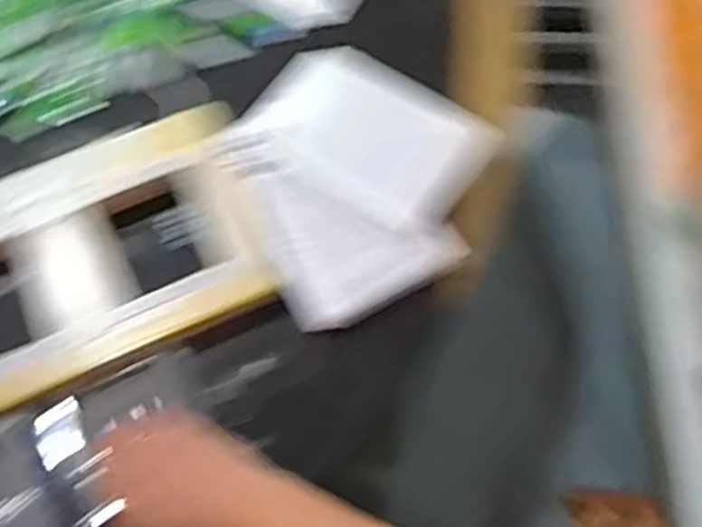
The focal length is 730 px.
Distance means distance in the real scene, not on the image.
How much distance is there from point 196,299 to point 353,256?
12.6cm

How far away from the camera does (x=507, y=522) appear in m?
1.351

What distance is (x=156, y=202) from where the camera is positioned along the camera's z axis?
610mm

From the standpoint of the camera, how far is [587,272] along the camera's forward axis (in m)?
1.427

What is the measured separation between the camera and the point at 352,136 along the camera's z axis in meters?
0.617

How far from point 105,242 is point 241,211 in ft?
0.405

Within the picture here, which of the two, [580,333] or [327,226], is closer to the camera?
[327,226]

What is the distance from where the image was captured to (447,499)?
1.457m

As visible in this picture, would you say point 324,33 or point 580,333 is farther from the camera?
point 580,333

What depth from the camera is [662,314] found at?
61.0cm

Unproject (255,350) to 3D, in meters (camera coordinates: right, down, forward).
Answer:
(-0.077, 0.070, 0.584)

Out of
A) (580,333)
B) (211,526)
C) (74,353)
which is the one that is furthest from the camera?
(580,333)

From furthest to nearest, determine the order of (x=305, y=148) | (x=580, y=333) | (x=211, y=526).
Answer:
1. (x=580, y=333)
2. (x=305, y=148)
3. (x=211, y=526)

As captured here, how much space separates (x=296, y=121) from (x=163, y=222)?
0.141 meters

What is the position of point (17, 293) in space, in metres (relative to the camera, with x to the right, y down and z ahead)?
(-0.266, 0.024, 0.580)

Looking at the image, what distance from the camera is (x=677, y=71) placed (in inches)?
24.48

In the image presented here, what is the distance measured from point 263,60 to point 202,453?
353 mm

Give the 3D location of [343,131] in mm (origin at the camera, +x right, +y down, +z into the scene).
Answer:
(-7, -112, 619)

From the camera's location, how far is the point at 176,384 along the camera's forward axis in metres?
0.572

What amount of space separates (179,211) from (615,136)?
394 mm

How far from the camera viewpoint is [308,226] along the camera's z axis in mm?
587

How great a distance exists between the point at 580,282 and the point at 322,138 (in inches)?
37.70

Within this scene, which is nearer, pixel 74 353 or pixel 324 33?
pixel 74 353
